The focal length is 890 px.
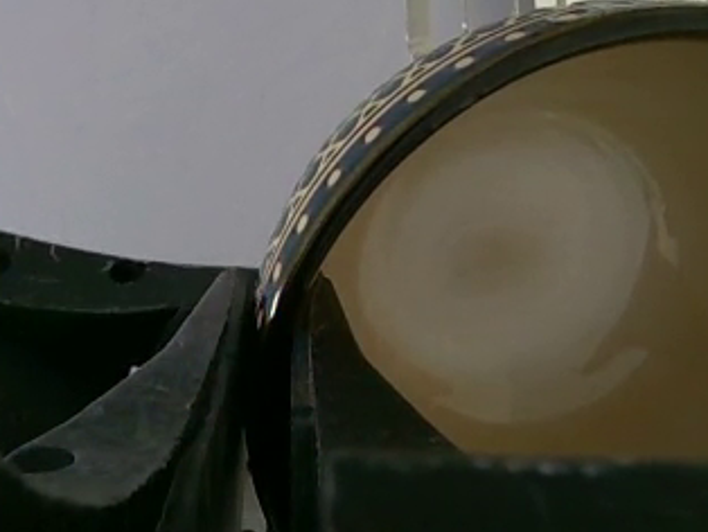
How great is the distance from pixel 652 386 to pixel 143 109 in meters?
0.51

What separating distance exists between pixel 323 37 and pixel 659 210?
493 millimetres

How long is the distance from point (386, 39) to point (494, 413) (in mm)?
505

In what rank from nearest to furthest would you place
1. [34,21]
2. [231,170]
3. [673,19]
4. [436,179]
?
[673,19] < [436,179] < [34,21] < [231,170]

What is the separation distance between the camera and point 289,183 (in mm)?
681

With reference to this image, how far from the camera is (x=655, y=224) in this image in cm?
17.6

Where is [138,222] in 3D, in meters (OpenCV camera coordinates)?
(-0.164, -0.034, 0.668)

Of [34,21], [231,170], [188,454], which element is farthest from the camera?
[231,170]

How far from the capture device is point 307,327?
0.12m

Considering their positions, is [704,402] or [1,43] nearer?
[704,402]

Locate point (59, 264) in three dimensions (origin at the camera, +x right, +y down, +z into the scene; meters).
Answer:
(-0.072, 0.000, 0.215)

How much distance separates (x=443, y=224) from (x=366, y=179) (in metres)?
0.06

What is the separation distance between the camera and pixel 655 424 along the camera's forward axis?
0.18m

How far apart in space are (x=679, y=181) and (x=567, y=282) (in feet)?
0.10

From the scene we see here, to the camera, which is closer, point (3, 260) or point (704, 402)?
point (704, 402)

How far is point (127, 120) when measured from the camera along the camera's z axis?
0.63m

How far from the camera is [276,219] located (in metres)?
0.69

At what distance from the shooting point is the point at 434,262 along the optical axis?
17.7cm

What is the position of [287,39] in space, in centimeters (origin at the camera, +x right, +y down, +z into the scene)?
(-4.8, -16.4, 63.0)

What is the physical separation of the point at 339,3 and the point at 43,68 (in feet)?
0.70

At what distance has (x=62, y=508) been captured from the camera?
0.142ft

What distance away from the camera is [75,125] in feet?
2.04

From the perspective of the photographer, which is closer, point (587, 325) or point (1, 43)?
point (587, 325)
